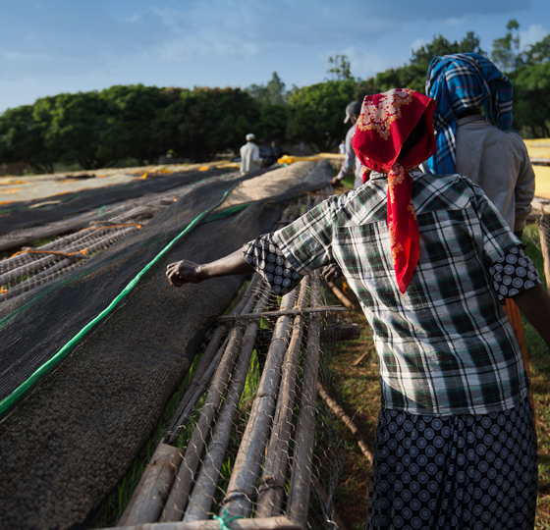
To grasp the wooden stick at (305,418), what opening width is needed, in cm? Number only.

4.7

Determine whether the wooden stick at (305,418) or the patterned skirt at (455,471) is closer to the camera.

patterned skirt

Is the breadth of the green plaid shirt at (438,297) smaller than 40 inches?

Yes.

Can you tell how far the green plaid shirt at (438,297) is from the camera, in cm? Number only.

201.5

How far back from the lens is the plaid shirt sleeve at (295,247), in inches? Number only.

85.2

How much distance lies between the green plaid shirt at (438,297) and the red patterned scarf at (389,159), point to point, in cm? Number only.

38.5

